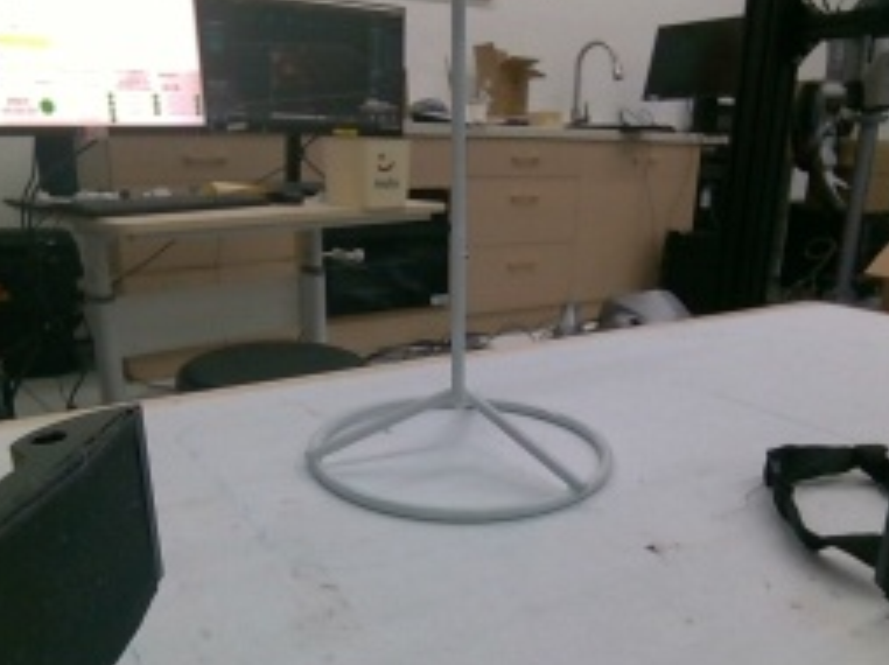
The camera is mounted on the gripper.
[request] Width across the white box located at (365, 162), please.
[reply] 0.18 metres
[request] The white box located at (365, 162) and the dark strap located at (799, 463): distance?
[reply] 1.42 metres
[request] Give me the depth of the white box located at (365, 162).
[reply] 1.60 metres
